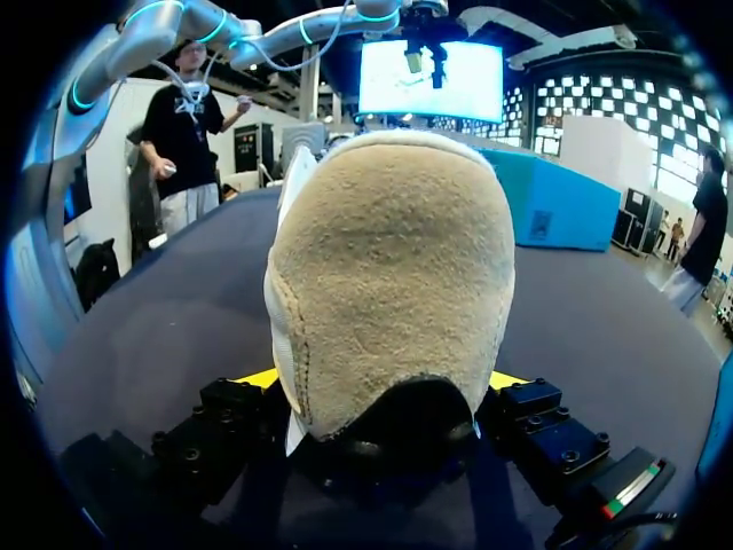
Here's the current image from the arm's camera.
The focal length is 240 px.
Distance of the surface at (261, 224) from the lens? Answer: 0.38 meters
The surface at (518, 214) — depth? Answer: 0.32 meters
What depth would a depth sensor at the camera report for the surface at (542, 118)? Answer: 4.27 meters
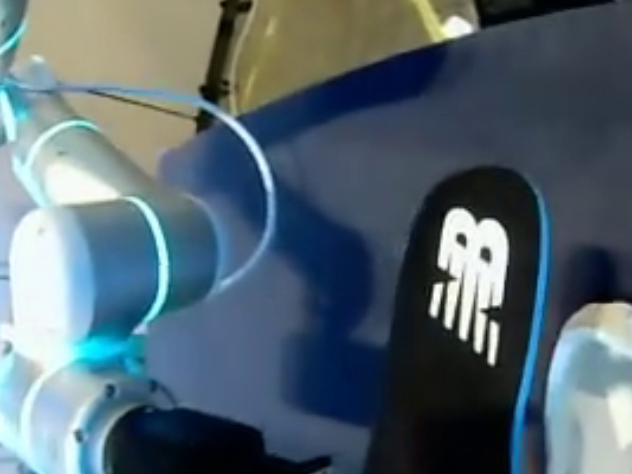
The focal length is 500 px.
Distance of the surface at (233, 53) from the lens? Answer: 2.43 meters
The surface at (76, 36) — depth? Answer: 1.91 meters
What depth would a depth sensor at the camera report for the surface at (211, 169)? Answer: 0.88 meters
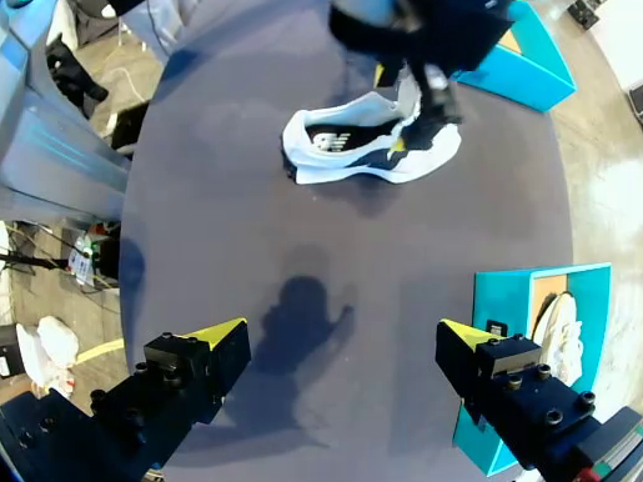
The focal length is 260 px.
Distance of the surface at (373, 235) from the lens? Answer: 0.40 meters
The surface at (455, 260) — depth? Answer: 0.41 meters
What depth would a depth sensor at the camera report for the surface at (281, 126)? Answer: 0.41 meters
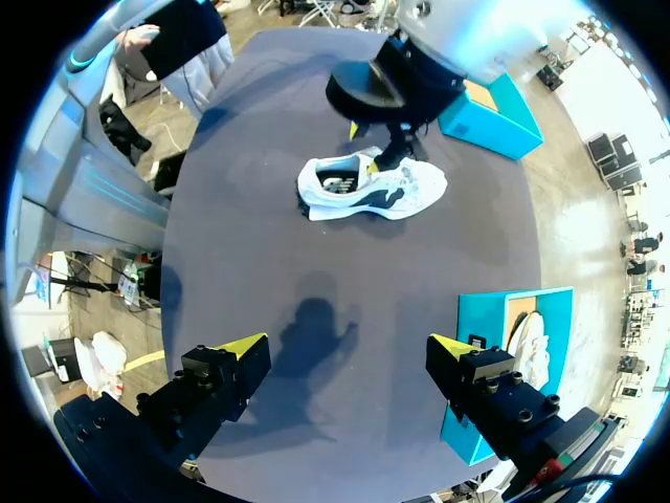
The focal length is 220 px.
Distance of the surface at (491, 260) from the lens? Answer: 0.45 meters
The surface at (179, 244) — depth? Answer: 0.36 meters
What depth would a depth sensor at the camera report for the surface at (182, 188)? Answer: 0.38 meters
